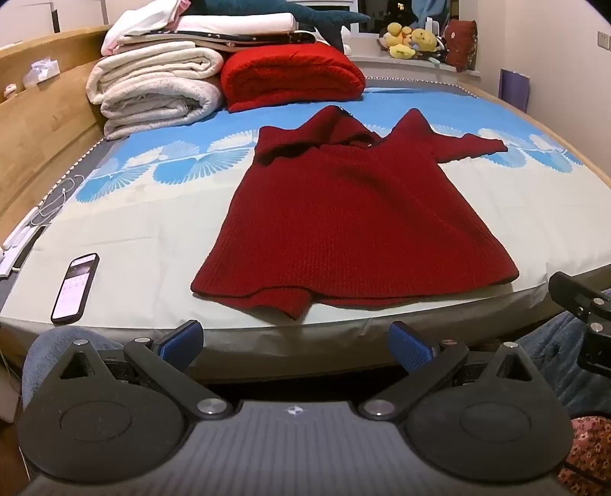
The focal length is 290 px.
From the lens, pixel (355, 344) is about 37 centimetres away.
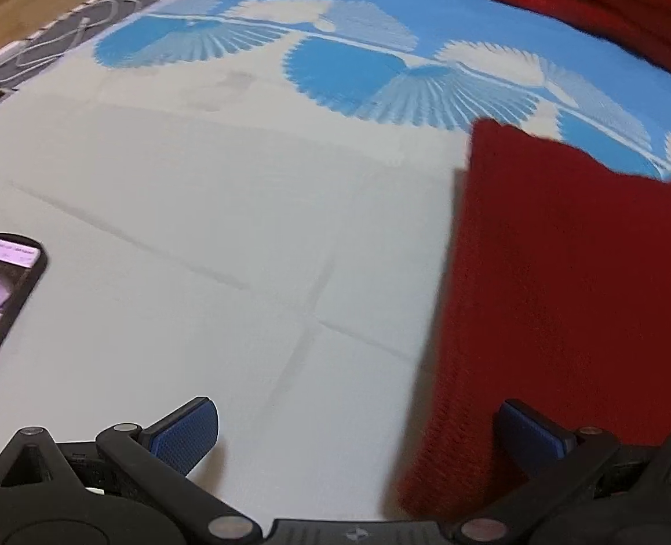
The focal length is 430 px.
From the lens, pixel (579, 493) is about 7 centimetres away.
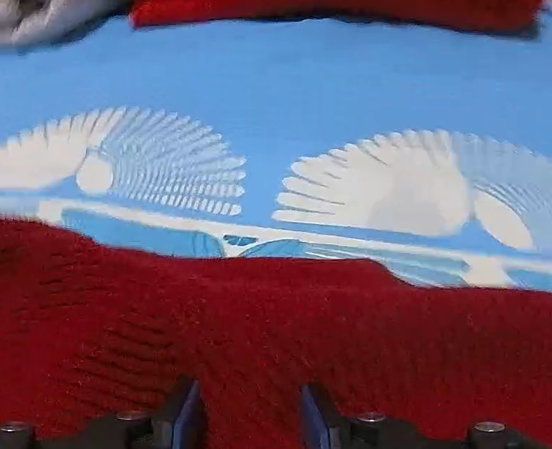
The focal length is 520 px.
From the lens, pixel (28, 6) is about 70 centimetres away.
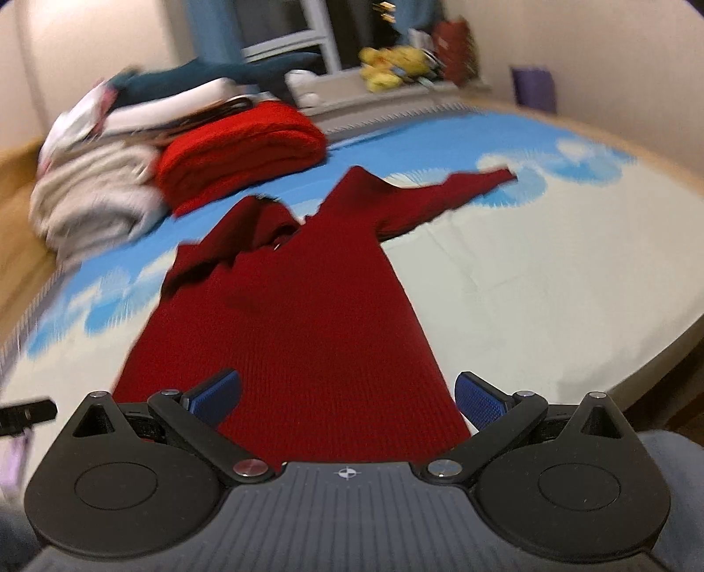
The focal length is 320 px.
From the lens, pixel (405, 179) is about 78 centimetres away.
